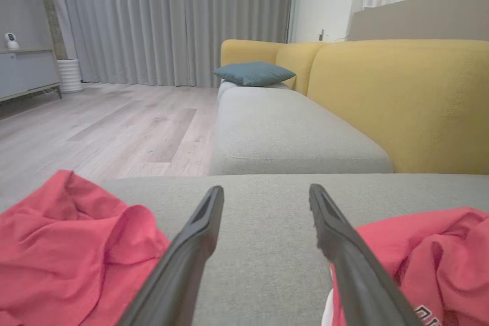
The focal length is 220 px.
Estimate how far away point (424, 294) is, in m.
0.17
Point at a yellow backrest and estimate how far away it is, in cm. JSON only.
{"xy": [434, 95], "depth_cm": 59.2}
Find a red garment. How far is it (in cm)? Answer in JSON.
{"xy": [70, 249], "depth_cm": 20.9}
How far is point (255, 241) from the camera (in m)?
0.28
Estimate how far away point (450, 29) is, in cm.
84.7
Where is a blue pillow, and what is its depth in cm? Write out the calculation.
Location: (257, 74)
Opposite edges: (213, 74), (295, 74)
Size in the image = 295 − 213 = 82 px
True size ≈ 64.5 cm
Distance from the camera = focal length × true size / size in the image = 220 × 64.5 / 82 = 173.0 cm
